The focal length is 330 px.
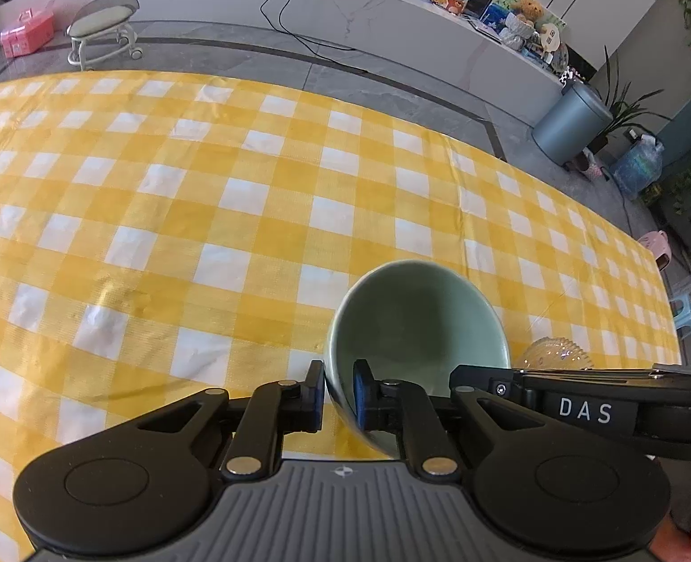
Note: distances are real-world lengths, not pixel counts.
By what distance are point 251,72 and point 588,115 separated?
139.7 cm

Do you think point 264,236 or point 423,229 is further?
point 423,229

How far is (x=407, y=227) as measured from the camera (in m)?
0.248

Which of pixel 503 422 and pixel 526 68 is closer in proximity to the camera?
pixel 503 422

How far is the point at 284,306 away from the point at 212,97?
0.691 feet

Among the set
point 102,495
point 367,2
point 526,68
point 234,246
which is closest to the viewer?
point 102,495

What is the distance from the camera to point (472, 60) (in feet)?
3.800

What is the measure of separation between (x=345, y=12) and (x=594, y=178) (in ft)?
4.921

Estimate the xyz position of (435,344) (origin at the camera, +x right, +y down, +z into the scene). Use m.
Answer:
(0.051, 0.035, 0.181)

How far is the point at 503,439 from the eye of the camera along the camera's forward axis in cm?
6.3

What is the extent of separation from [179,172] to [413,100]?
114.7 cm

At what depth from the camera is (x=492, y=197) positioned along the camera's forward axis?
303 mm

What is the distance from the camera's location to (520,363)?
224 millimetres

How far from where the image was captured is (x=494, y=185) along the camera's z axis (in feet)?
1.036

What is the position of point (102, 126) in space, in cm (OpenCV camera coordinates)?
(-20.7, -13.4, 20.7)

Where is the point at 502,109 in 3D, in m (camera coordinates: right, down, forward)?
(0.770, -0.842, 1.349)

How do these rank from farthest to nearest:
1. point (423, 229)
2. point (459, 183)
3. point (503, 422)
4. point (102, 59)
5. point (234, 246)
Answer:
1. point (102, 59)
2. point (459, 183)
3. point (423, 229)
4. point (234, 246)
5. point (503, 422)

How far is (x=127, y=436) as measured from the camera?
59mm

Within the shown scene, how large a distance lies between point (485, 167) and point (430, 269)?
0.745 feet

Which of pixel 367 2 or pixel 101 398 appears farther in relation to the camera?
pixel 367 2

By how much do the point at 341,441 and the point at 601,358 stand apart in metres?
0.285

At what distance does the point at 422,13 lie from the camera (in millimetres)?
998

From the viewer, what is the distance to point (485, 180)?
313 mm
